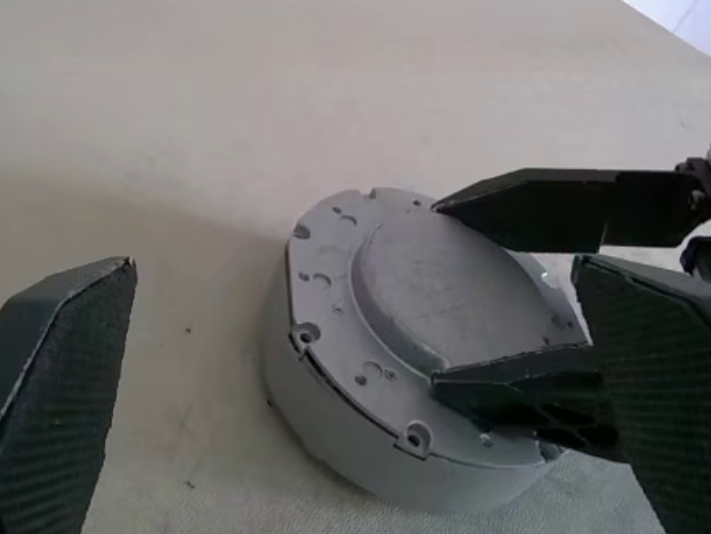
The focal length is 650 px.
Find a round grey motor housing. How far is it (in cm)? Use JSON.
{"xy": [398, 294], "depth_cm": 17.2}
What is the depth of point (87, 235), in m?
0.212
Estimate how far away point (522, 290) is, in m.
0.187
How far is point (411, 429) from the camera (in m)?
0.151
